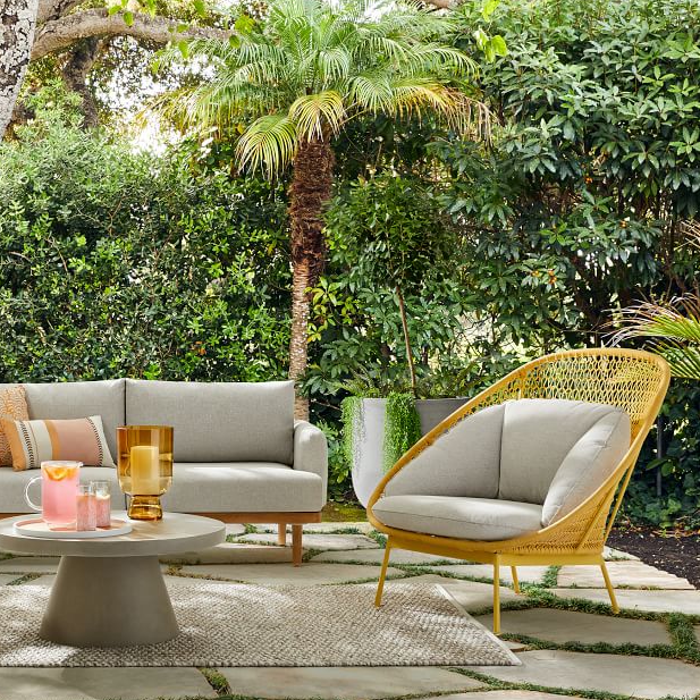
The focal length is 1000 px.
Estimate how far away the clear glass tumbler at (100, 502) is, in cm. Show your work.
Endpoints: (99, 481), (104, 528)
Actual size ≈ 15.2 cm
Size in pixels = sqrt((104 - 99)^2 + (528 - 481)^2) = 47 px
Depth = focal length * actual size / size in pixels = 1000 * 15.2 / 47 = 323.4 cm
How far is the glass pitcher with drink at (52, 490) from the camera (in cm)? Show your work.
Endpoints: (52, 460), (52, 528)
Actual size ≈ 22.2 cm
Size in pixels = 528 - 460 = 68 px
Depth = focal length * actual size / size in pixels = 1000 * 22.2 / 68 = 326.5 cm
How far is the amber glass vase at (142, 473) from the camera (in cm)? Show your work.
Endpoints: (145, 425), (145, 521)
Actual size ≈ 33.1 cm
Size in pixels = 521 - 425 = 96 px
Depth = focal length * actual size / size in pixels = 1000 * 33.1 / 96 = 344.8 cm
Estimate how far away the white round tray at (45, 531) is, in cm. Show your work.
Endpoints: (11, 527), (131, 531)
Actual size ≈ 37.8 cm
Size in pixels = sqrt((131 - 11)^2 + (531 - 527)^2) = 120 px
Depth = focal length * actual size / size in pixels = 1000 * 37.8 / 120 = 315.0 cm
